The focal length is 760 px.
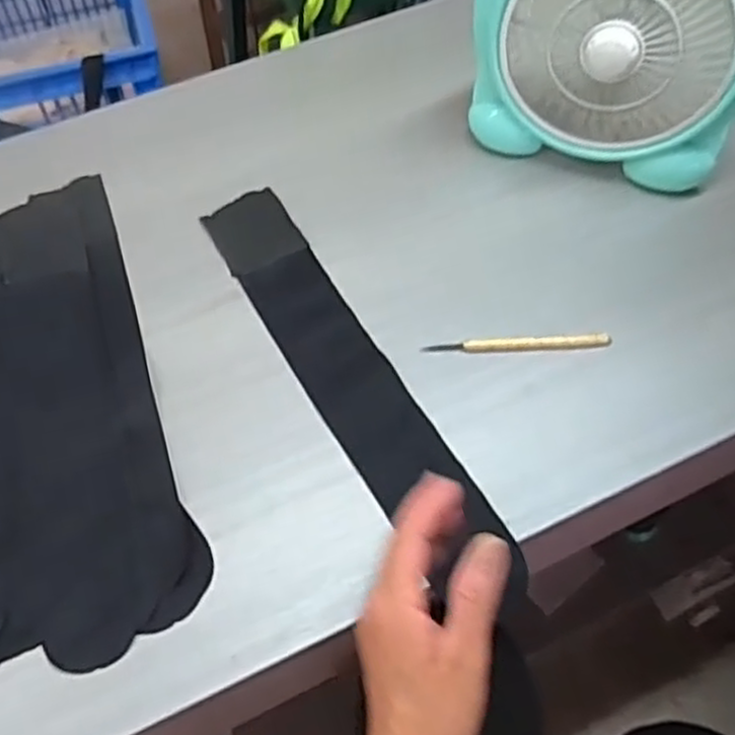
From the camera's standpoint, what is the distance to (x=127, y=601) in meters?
0.50

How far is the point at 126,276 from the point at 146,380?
117 mm

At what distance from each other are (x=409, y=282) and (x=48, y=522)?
33.8 cm

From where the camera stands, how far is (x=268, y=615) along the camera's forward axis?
51.0 centimetres

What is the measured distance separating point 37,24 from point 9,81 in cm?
73.0

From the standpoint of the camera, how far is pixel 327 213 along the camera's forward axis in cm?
68.7

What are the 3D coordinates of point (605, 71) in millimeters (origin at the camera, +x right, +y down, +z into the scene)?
(193, -242, 627)

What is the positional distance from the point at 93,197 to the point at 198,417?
0.900 feet

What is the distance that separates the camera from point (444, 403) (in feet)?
1.92

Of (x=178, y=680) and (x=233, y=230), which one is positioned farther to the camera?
(x=233, y=230)

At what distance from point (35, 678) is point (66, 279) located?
0.33 meters

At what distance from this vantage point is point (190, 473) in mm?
553

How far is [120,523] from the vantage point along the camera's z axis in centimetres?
52.5

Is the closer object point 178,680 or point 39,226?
point 178,680

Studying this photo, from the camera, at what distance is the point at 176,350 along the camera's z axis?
61.2 centimetres

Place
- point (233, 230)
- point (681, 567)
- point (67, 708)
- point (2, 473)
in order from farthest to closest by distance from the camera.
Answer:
point (681, 567), point (233, 230), point (2, 473), point (67, 708)

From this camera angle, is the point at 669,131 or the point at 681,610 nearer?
the point at 669,131

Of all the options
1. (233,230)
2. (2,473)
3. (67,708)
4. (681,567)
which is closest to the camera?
(67,708)

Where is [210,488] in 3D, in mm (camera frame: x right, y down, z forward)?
(-115, 87, 548)

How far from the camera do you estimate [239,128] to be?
74.7cm

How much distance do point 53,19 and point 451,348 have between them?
1.68m

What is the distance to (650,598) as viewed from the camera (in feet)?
3.64

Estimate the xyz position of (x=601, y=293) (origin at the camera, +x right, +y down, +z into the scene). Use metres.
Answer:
(0.190, -0.062, 0.637)
